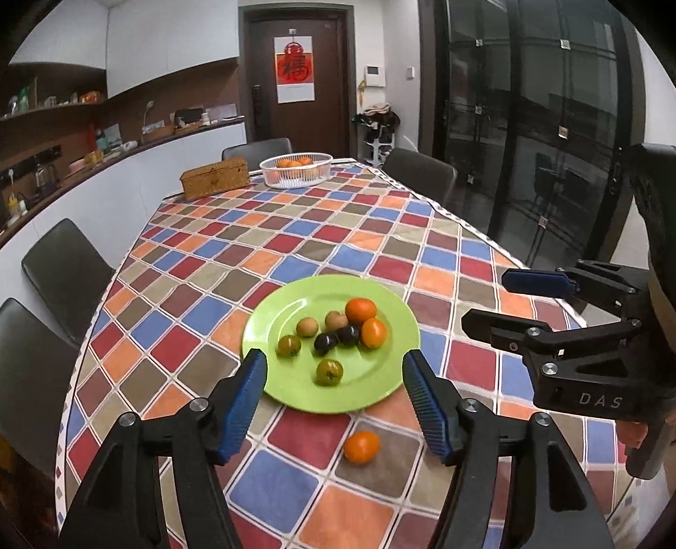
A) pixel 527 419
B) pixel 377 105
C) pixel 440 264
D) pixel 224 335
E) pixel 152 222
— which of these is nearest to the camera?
pixel 527 419

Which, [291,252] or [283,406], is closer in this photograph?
[283,406]

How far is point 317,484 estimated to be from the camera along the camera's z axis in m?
0.19

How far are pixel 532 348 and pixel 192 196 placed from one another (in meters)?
1.00

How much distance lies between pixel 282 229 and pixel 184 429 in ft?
1.82

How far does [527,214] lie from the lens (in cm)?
116.6

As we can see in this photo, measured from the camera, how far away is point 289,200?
741 millimetres

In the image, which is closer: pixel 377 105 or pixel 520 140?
pixel 520 140

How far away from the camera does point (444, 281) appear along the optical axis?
1.394 feet

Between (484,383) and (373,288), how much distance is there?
0.21 metres

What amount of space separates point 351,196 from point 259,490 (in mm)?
722

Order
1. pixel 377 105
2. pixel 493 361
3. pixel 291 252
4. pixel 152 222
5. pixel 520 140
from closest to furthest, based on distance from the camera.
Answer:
pixel 493 361
pixel 291 252
pixel 152 222
pixel 520 140
pixel 377 105

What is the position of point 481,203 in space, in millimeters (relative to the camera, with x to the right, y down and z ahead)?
(966, -483, 1544)

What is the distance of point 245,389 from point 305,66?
8.438 feet

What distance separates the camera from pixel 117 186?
114.8 centimetres

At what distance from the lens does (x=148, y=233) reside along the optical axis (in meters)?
0.65

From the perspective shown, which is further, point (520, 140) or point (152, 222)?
point (520, 140)

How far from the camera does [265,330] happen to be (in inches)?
12.86

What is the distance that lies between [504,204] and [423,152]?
794 millimetres

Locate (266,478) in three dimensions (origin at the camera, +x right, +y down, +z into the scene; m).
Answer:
(-0.068, 0.193, 0.188)

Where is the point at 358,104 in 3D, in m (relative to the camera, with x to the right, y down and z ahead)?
(0.184, -1.511, 1.994)

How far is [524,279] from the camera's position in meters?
0.16

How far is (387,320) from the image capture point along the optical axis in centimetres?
34.1
